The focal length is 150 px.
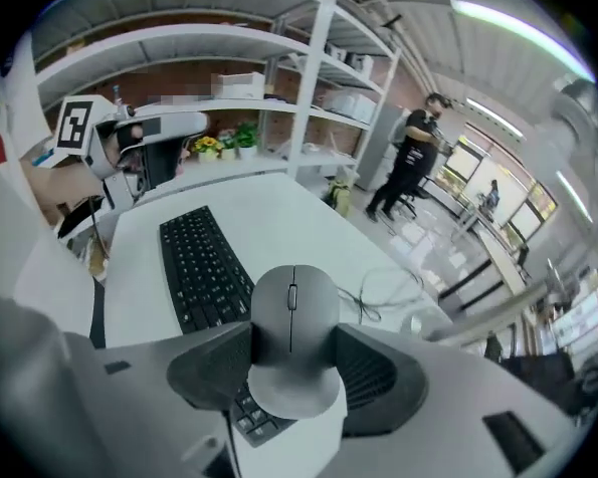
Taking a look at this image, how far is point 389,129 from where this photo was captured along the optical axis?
1.85 metres

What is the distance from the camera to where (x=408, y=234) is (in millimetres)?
2001

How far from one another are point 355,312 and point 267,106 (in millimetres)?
1139

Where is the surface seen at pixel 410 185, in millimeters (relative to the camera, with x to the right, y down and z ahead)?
(1323, -649, 1535)

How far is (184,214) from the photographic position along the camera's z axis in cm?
33.5

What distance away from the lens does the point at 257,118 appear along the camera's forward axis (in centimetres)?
131.4

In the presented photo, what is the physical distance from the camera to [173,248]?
0.27 metres

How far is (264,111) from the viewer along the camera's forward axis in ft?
4.07

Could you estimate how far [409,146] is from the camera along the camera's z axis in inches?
49.60

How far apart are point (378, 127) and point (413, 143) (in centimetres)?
106.3

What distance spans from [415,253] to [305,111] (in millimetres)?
2060

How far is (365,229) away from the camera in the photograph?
1.84 metres

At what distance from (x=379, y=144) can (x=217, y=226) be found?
2726 mm

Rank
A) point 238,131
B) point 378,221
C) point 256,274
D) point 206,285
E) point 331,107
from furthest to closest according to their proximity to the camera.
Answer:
point 378,221, point 331,107, point 238,131, point 256,274, point 206,285

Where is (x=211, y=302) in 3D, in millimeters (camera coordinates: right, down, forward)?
(-141, 102, 213)

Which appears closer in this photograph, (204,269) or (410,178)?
(204,269)

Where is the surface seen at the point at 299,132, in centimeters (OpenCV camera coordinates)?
(0.2, -82.3, 104.0)

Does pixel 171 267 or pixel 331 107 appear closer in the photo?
pixel 171 267

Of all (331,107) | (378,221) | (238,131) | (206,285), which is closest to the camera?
(206,285)

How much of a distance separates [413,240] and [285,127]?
2.30 meters

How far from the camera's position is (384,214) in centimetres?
219.1

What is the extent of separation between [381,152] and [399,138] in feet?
2.63

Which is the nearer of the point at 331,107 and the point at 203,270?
the point at 203,270
